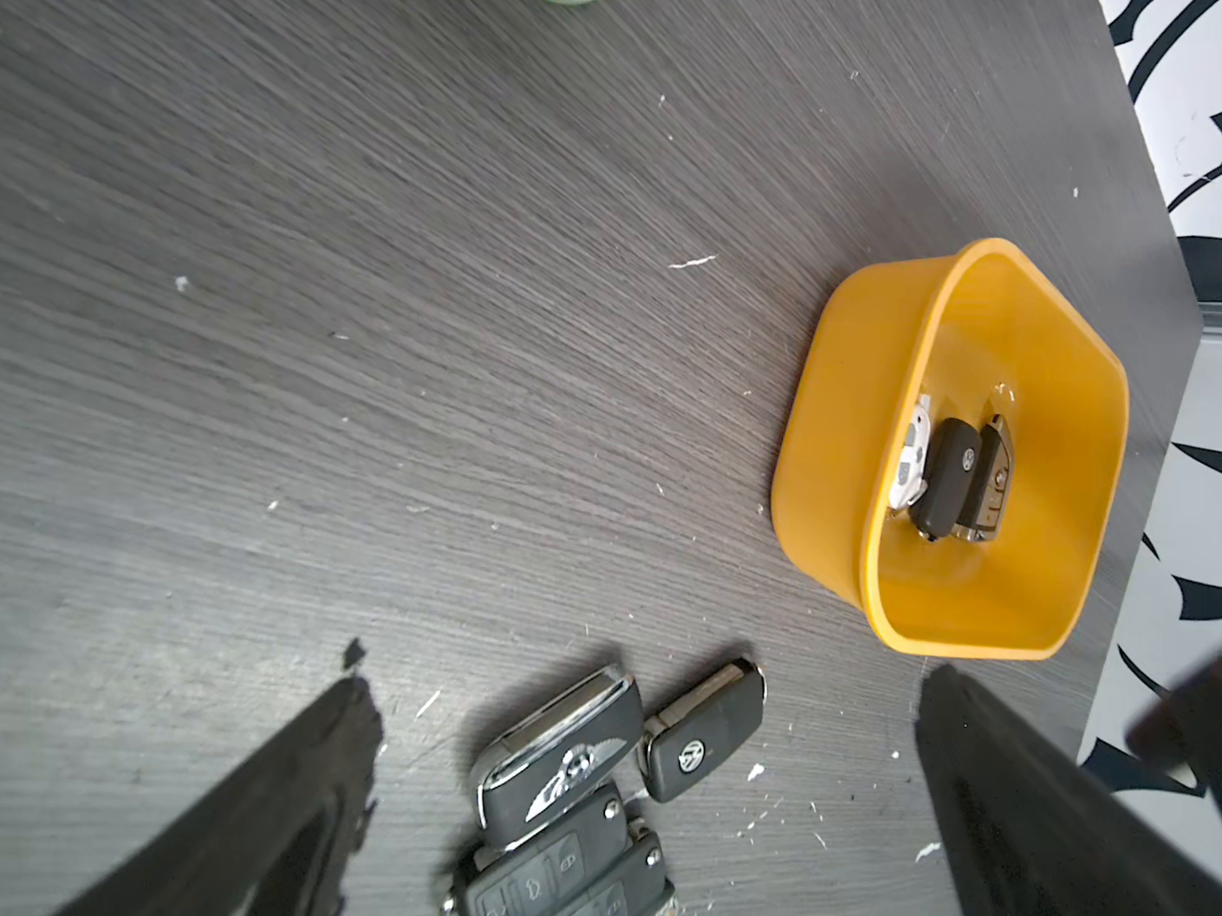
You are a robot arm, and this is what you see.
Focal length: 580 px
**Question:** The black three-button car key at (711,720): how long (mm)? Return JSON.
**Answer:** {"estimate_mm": 66}

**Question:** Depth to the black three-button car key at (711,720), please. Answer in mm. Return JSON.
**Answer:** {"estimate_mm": 245}

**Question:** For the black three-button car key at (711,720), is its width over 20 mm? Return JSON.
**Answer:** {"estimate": true}

